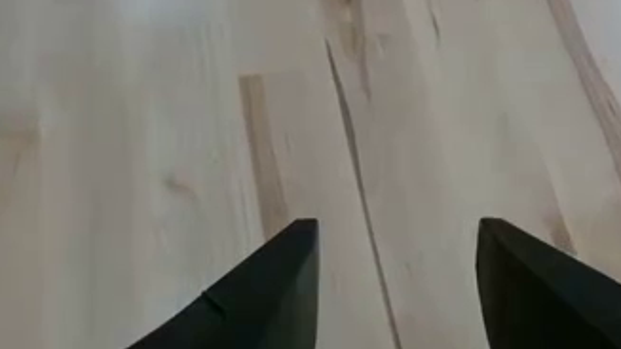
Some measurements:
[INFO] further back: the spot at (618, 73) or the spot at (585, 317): the spot at (618, 73)
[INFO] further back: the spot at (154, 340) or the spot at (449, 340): the spot at (449, 340)
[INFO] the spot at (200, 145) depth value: 11 inches
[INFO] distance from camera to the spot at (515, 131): 11 inches
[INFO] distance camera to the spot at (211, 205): 10 inches
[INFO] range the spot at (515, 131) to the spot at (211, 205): 6 inches
